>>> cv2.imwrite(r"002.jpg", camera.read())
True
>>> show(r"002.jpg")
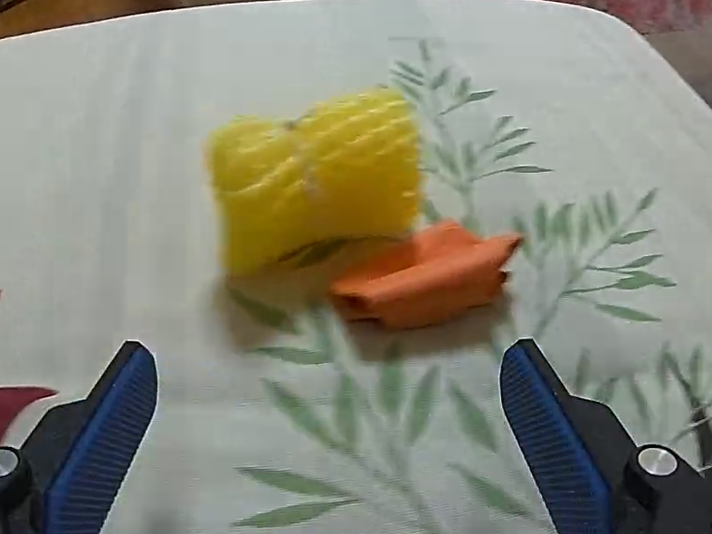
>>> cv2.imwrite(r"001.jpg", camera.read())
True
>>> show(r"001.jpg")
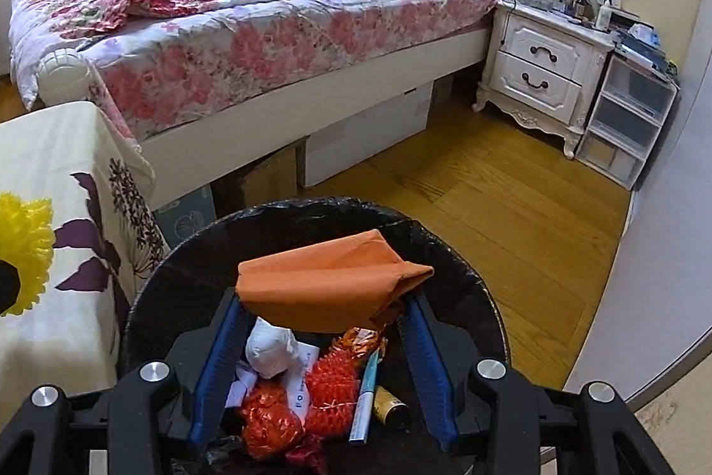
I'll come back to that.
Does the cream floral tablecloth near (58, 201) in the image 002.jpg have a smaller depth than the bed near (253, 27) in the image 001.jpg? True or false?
true
